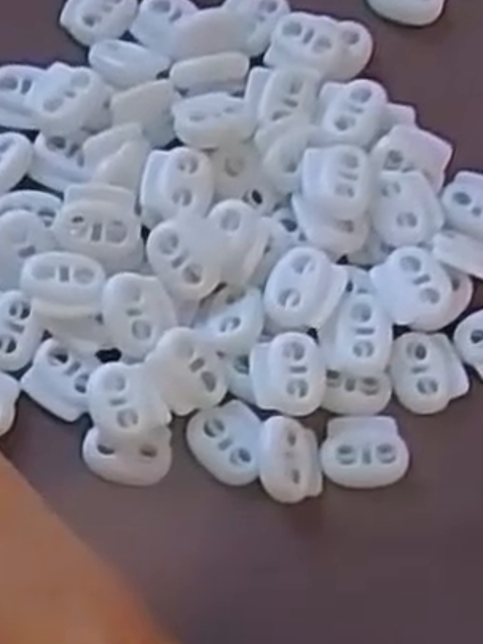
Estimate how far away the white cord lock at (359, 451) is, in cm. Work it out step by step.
Edges: (319, 452), (409, 452)
Actual size: about 2.3 cm
Size in pixels = 409 - 319 = 90 px
Focal length: about 1120 px
Depth = focal length * actual size / size in pixels = 1120 * 2.3 / 90 = 28.6 cm
